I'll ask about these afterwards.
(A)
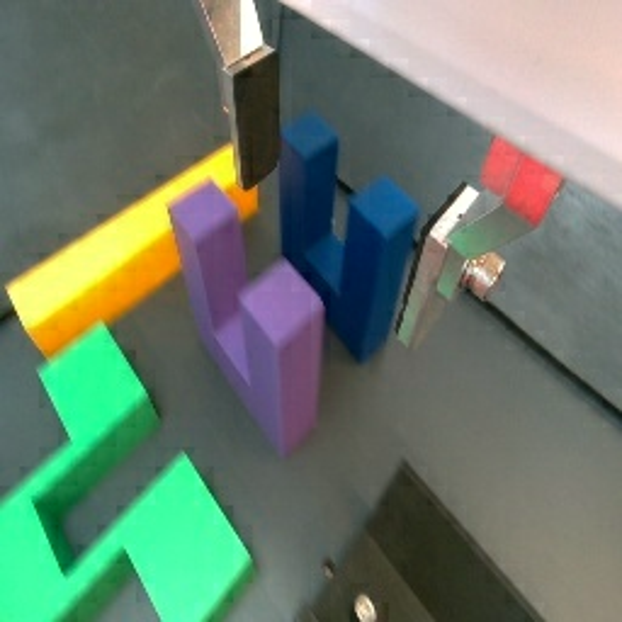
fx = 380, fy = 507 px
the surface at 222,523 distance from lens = 20.5 cm
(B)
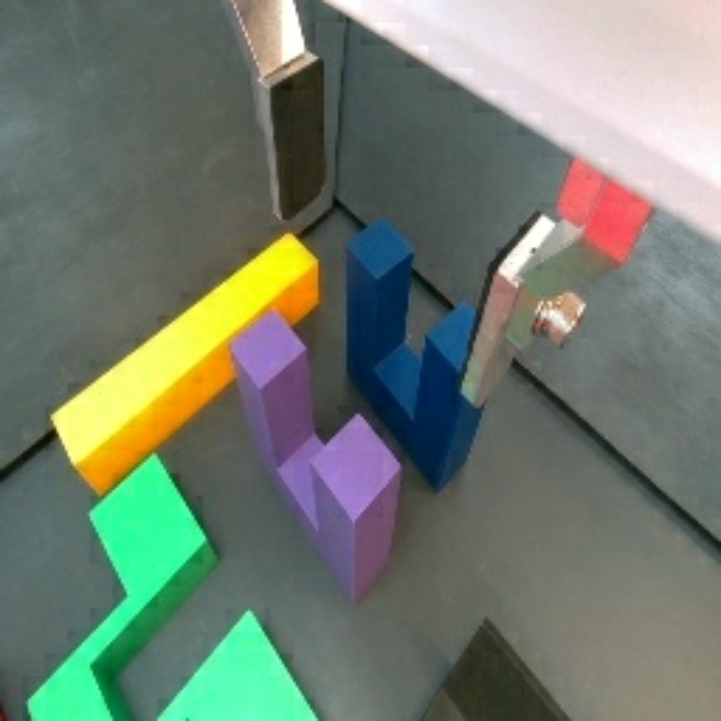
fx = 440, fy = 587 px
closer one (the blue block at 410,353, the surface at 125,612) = the surface at 125,612
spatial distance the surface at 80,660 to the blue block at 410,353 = 23.5 cm
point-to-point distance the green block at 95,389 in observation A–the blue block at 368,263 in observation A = 18.1 cm
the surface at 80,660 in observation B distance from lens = 22.7 cm
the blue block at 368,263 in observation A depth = 23.1 cm
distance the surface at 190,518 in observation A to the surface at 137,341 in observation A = 13.1 cm
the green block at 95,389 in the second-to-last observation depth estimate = 24.0 cm
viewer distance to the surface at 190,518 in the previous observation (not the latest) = 20.5 cm
